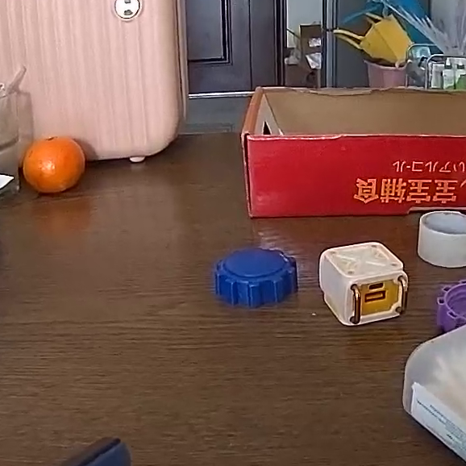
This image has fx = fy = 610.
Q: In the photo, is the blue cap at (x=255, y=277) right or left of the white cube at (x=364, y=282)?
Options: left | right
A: left
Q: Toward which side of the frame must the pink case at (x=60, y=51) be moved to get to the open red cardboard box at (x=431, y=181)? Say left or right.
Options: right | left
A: right
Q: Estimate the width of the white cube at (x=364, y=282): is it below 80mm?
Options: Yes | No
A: Yes
